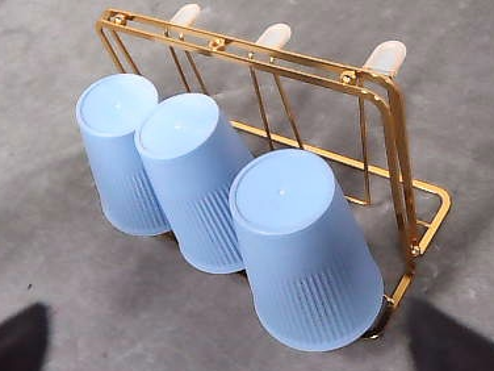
Does the cup at (314, 274) appear on the left or right relative to the tool tip? Should be right.
Quick one: depth of the cup at (314, 274)? (Unit: inches) It's roughly 12.0 inches from the lens.
